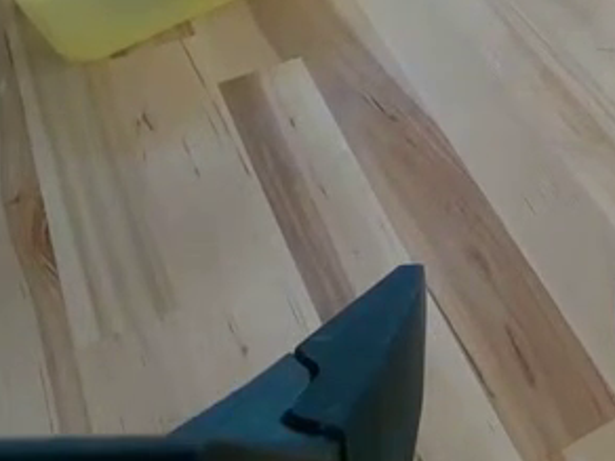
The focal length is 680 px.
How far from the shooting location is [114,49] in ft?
1.230

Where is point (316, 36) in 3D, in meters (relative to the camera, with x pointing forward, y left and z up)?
(0.368, -0.006, 0.105)

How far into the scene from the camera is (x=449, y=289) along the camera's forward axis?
0.914 ft

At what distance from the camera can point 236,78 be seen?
0.358m

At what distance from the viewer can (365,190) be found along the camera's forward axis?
12.24 inches

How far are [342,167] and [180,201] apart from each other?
73 mm

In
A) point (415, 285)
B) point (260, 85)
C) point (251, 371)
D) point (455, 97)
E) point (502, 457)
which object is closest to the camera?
point (415, 285)

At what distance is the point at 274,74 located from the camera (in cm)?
35.7

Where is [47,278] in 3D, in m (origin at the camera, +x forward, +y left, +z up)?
(0.311, 0.103, -0.019)

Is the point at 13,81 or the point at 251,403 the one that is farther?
the point at 13,81

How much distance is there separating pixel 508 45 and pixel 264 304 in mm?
187

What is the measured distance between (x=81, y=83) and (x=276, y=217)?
0.442 ft

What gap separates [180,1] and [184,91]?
5.2 cm

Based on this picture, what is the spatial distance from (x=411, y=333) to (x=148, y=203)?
251 millimetres

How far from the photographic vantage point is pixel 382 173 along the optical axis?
31.5 cm

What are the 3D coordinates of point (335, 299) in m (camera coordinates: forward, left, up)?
(0.285, -0.013, -0.028)

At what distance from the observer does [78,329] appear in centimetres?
29.6

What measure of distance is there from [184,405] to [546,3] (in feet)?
0.907

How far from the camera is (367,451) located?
0.229ft

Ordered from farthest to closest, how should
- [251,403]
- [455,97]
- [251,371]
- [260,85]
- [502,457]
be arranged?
1. [260,85]
2. [455,97]
3. [251,371]
4. [502,457]
5. [251,403]

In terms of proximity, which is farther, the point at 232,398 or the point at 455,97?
the point at 455,97

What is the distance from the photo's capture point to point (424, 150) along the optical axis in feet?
1.042

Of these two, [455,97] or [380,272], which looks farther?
[455,97]
